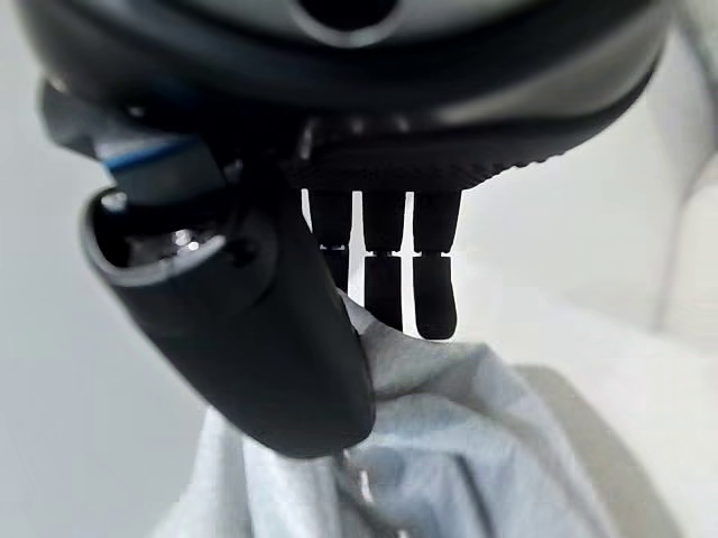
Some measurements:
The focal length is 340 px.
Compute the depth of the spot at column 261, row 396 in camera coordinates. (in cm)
The spot at column 261, row 396 lies at roughly 7.1 cm from the camera.
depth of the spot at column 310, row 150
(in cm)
The spot at column 310, row 150 lies at roughly 6.1 cm from the camera.
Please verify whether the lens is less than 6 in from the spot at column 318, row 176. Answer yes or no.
Yes
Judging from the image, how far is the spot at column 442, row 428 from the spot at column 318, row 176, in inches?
A straight line from the spot at column 442, row 428 to the spot at column 318, row 176 would be 3.0 in long.
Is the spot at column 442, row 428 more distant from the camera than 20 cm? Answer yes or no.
No
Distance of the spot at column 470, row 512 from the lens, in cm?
The distance between the lens and the spot at column 470, row 512 is 10.3 cm.
